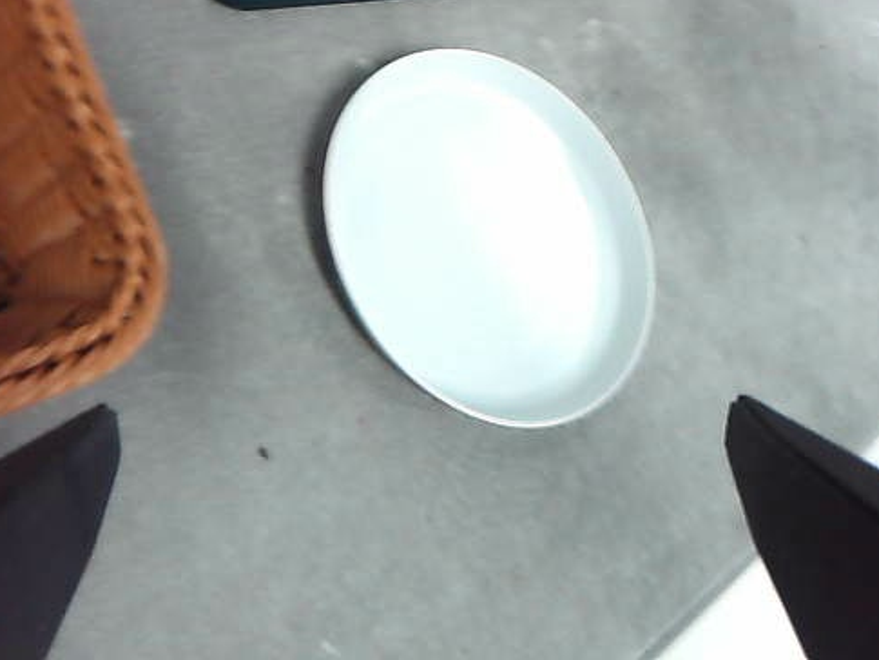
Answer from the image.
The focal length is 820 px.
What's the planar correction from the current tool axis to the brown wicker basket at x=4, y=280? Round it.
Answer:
left: 14 cm, down: 4 cm
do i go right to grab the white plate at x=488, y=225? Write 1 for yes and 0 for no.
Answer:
1
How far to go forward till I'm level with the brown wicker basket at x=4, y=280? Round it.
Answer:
15 cm
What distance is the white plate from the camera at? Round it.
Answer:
41 cm
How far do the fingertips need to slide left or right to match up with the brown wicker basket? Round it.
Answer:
left: 14 cm
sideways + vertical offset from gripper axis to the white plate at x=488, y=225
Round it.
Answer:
right: 3 cm, down: 7 cm
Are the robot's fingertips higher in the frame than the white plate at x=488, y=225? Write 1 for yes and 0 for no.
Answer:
0
